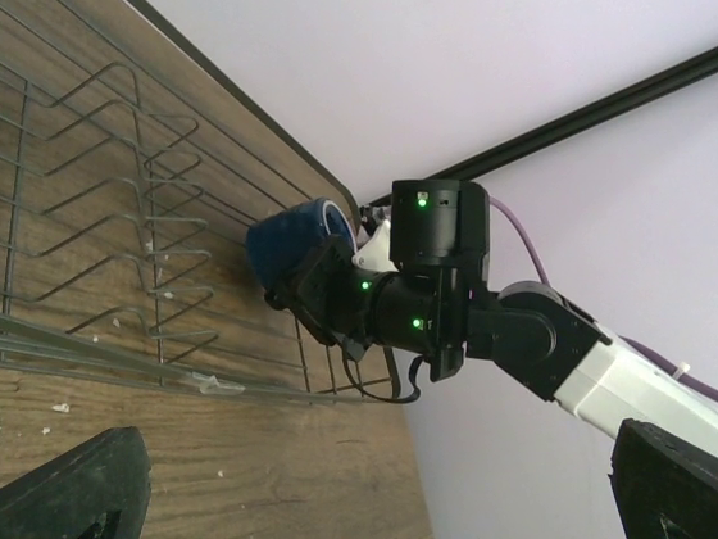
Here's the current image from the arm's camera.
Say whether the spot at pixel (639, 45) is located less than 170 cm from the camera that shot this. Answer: yes
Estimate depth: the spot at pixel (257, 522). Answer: approximately 42.0 cm
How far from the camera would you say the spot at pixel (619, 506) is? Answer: approximately 9.0 cm
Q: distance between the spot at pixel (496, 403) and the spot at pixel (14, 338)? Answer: approximately 67.3 cm
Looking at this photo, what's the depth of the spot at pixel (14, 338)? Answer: approximately 30.1 cm
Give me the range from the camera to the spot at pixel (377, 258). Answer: approximately 44.7 cm
